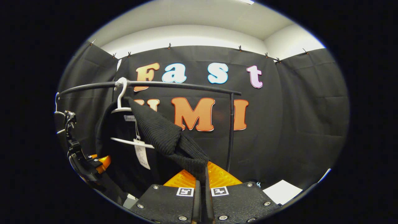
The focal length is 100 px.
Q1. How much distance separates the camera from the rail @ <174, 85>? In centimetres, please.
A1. Approximately 29.4 centimetres.

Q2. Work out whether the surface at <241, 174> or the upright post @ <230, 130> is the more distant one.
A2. The surface at <241, 174>.

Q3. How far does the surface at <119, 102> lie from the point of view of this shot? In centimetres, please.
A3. Approximately 21.1 centimetres.

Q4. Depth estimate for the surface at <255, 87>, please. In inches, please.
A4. Approximately 34.8 inches.

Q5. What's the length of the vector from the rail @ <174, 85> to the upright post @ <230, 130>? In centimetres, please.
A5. Approximately 33.0 centimetres.

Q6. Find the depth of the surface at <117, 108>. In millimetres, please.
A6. Approximately 211 millimetres.

